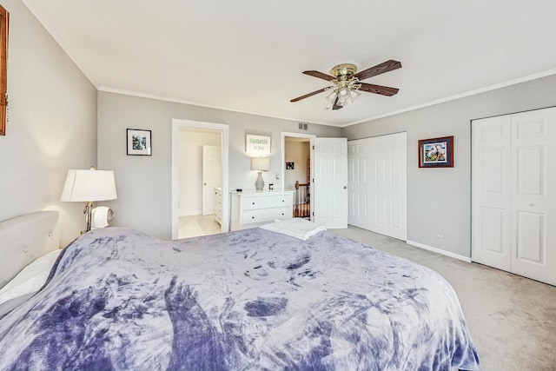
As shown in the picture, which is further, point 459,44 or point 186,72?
point 186,72

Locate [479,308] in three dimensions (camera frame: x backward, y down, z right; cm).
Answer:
(-216, 117, 193)

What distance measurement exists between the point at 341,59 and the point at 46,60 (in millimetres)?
2519

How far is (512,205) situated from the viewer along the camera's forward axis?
2902 mm

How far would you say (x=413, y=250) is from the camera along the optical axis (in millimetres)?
3711

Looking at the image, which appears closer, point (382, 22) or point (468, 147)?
point (382, 22)

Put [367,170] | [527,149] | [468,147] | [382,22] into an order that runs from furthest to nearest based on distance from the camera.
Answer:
[367,170] → [468,147] → [527,149] → [382,22]

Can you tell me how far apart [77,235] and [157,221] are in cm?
109

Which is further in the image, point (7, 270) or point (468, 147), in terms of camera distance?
point (468, 147)

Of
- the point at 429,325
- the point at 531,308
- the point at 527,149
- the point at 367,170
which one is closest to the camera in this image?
the point at 429,325

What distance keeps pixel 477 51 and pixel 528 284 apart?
8.69ft

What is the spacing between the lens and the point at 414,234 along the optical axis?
3.98 meters

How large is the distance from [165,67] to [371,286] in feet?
9.25

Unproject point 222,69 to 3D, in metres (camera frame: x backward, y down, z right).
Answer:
(-2.50, -1.29, -0.61)

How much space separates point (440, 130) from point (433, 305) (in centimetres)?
340

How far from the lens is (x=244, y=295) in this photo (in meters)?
1.08

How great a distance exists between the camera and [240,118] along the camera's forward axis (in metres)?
4.11

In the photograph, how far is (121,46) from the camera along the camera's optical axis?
210 centimetres

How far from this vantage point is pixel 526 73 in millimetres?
2617

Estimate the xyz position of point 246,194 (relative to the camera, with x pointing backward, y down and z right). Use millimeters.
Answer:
(-3809, 146, -534)

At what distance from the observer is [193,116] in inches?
146

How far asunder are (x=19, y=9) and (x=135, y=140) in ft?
6.39

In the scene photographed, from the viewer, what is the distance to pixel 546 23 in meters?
1.75
